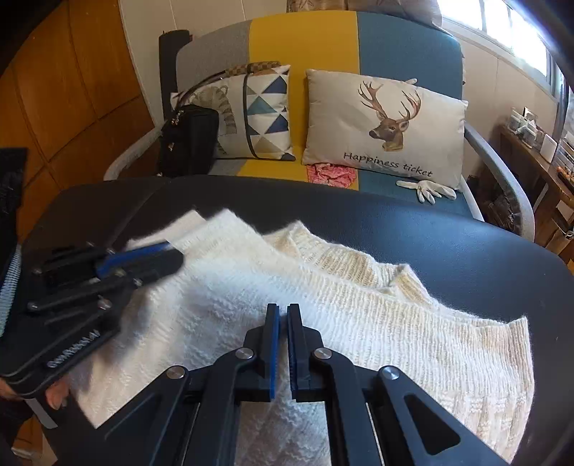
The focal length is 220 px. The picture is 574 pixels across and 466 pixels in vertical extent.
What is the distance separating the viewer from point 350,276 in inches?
6.98

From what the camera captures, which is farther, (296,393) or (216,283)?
(216,283)

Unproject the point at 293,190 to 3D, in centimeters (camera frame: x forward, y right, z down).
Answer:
(28.6, 1.4, -7.7)

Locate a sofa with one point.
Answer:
(395, 47)

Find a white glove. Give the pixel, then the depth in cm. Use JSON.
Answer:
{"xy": [427, 190], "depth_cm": 53.1}

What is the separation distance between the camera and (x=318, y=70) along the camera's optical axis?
507 mm

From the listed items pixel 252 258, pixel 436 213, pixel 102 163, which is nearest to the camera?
pixel 252 258

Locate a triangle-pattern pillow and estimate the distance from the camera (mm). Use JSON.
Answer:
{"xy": [266, 111], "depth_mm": 574}

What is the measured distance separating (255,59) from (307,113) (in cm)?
27.7

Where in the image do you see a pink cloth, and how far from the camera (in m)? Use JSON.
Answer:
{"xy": [330, 172], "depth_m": 0.602}

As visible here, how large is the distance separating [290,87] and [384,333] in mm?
741

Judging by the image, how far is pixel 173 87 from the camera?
2.302ft

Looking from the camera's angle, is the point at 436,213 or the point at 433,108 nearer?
the point at 436,213

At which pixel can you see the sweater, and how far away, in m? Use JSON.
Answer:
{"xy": [359, 323], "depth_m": 0.146}

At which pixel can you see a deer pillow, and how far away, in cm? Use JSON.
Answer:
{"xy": [387, 133], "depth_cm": 49.7}

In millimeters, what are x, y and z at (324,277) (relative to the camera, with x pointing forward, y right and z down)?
(177, 33, 23)

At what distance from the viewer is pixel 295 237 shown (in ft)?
0.689

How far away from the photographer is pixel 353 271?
18.1cm

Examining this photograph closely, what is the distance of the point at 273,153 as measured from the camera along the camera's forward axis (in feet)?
2.198

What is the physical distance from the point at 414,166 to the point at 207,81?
75.2 centimetres

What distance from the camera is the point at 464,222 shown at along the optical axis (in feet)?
0.743

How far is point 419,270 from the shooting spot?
193 mm

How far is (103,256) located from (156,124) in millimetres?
1473
